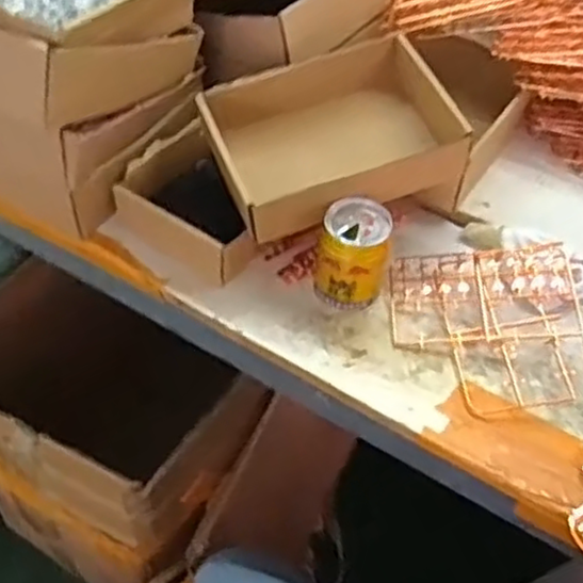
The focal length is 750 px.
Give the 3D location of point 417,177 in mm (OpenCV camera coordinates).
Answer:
(118, -107, 705)

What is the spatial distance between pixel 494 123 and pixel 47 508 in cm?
69.7

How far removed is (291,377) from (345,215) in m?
0.154

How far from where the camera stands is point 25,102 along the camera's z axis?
0.615 m

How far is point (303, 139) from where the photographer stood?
76.8cm

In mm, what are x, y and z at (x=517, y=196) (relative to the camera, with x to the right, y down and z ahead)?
(236, -99, 784)

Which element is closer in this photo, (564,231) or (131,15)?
(131,15)

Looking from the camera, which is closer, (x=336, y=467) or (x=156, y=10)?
(x=156, y=10)

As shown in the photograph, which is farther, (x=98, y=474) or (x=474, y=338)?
(x=98, y=474)

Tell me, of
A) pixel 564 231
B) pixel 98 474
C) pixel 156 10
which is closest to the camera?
pixel 156 10

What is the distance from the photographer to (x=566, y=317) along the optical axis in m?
0.672

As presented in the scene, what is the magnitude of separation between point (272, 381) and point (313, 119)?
269 mm

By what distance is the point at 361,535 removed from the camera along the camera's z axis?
1.196 metres

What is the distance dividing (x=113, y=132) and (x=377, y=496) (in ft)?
2.498

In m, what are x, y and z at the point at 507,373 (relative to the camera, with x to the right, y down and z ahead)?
(0.190, 0.072, 0.659)

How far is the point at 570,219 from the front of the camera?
76.0cm

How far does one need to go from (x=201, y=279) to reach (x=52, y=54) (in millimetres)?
230

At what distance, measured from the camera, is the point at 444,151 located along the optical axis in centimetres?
68.7

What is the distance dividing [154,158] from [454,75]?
0.346 meters

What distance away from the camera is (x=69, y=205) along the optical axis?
68.9 cm

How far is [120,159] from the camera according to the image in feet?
2.320

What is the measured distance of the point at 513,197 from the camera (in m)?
0.783

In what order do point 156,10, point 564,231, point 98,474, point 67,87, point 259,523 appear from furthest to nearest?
1. point 259,523
2. point 98,474
3. point 564,231
4. point 156,10
5. point 67,87
